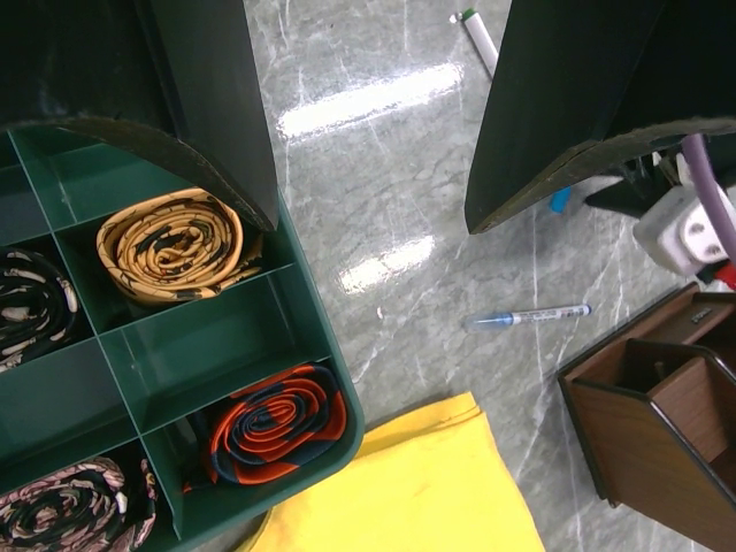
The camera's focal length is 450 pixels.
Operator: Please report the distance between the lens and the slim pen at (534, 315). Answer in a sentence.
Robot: The slim pen at (534, 315) lies at roughly 405 millimeters from the camera.
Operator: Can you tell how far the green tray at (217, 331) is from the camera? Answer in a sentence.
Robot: The scene depth at the green tray at (217, 331) is 321 millimeters.
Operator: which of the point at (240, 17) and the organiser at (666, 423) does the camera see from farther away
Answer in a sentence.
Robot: Measured from the camera, the farther of the point at (240, 17) and the organiser at (666, 423) is the organiser at (666, 423).
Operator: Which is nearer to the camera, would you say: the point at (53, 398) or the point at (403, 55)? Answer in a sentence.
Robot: Between the point at (53, 398) and the point at (403, 55), the one that comes first in depth is the point at (53, 398).
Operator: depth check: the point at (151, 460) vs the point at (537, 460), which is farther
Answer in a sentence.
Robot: Measured from the camera, the farther of the point at (151, 460) and the point at (537, 460) is the point at (537, 460).
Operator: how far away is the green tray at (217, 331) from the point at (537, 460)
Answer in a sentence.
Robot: The distance separating the point at (537, 460) and the green tray at (217, 331) is roughly 311 millimeters.
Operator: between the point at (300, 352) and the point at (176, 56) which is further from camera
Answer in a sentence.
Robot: Ranking the point at (300, 352) and the point at (176, 56) by depth, the farther comes out as the point at (300, 352).
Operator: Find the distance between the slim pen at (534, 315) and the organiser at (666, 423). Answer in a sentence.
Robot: The direct distance between the slim pen at (534, 315) and the organiser at (666, 423) works out to 126 millimeters.
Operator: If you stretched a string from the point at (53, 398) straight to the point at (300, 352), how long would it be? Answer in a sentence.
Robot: The 3D distance between the point at (53, 398) and the point at (300, 352) comes to 162 millimeters.
